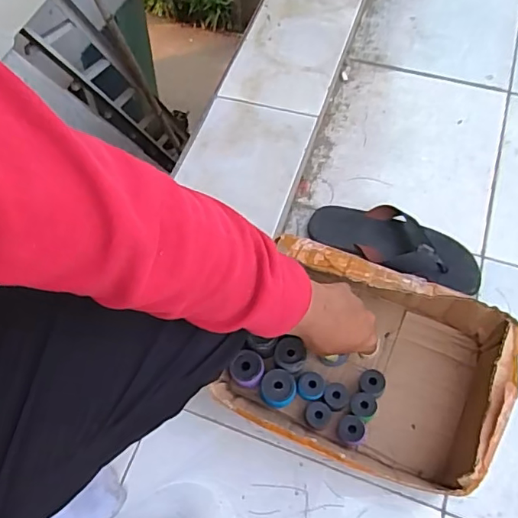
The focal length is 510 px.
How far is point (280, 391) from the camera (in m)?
0.682
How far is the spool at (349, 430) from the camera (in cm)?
67.7
